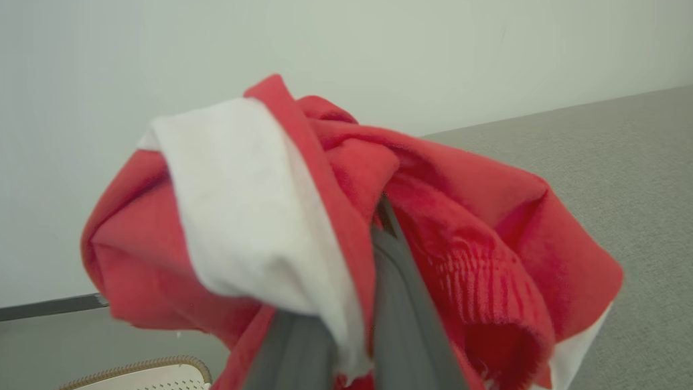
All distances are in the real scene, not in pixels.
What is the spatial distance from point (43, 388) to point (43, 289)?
25.7cm

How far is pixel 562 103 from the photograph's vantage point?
0.584 meters

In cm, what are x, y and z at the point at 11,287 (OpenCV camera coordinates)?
(-83.7, 23.3, 79.5)

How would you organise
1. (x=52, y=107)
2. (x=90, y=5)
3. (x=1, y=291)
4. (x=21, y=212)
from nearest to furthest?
(x=90, y=5) < (x=52, y=107) < (x=21, y=212) < (x=1, y=291)

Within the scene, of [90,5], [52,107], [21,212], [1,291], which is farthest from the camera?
[1,291]

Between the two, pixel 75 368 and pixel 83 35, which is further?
pixel 75 368

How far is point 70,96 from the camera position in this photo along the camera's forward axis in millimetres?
547

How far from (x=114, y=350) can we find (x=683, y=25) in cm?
123.1

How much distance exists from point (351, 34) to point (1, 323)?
3.704ft

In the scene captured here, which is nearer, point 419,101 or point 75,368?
point 419,101

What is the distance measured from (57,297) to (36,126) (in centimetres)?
48.5

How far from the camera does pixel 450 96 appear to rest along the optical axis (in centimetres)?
57.8

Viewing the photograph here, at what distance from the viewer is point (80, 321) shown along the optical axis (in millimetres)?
794

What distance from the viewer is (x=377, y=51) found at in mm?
529

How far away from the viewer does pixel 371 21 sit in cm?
50.2

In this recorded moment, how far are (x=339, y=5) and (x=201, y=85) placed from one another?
264mm

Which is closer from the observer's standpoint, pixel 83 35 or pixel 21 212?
pixel 83 35

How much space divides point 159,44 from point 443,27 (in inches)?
17.80

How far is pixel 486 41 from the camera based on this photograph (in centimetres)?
52.4

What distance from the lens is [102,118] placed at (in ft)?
1.876

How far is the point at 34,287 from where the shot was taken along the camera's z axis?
2.613ft

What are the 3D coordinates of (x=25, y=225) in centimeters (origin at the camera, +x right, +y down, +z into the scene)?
(-69.8, 6.8, 69.3)

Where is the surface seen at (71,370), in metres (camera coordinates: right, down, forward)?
(-0.577, 0.370, 0.684)
